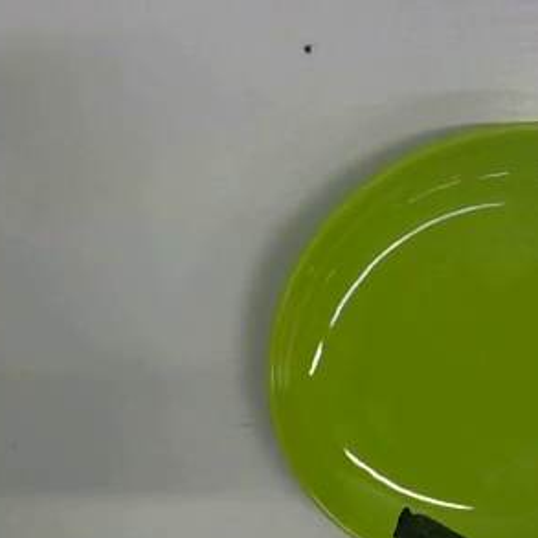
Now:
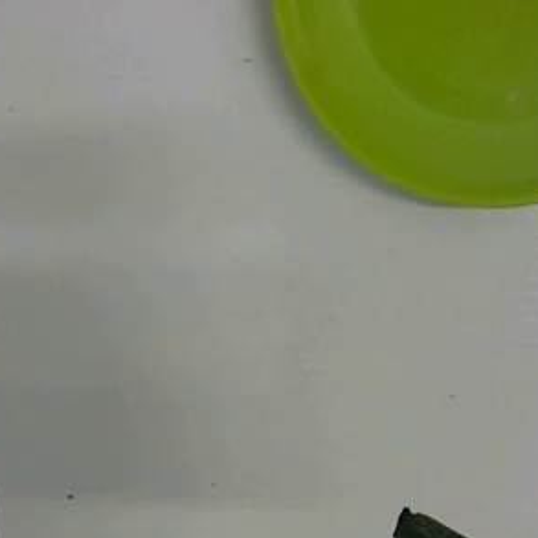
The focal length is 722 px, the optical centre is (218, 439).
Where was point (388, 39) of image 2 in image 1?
[376, 427]
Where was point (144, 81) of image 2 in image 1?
[144, 435]
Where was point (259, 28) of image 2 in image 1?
[255, 401]
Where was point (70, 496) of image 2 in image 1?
out of view
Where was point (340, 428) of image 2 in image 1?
out of view
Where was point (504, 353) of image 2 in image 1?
out of view
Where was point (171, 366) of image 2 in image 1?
out of view
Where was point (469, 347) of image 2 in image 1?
out of view
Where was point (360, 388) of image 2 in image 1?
out of view
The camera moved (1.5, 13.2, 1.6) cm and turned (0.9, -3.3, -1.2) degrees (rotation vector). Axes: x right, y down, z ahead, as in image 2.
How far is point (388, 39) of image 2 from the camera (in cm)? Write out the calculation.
In image 1: (376, 427)
Lens distortion: small
Corrected for the turn = (376, 427) rotated by (-0.9, 3.3, 1.2) degrees = (420, 442)
Shift in y = 442 - 39 = 403 px
Pixels from centre = 442 - 439 = 3 px
Depth = (focal length * move down - pixels from centre * move ahead) / shift = (722 * 13.2 - 3 * 1.6) / 403 = (9530.4 - 4.8) / 403 = 9525.6 / 403 = 23.6 cm
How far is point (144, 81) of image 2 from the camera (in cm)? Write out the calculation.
In image 1: (144, 435)
Lens distortion: small
Corrected for the turn = (144, 435) rotated by (-0.9, 3.3, 1.2) degrees = (186, 445)
Shift in y = 445 - 81 = 364 px
Pixels from centre = 445 - 439 = 6 px
Depth = (focal length * move down - pixels from centre * move ahead) / shift = (722 * 13.2 - 6 * 1.6) / 364 = (9530.4 - 9.6) / 364 = 9520.8 / 364 = 26.2 cm
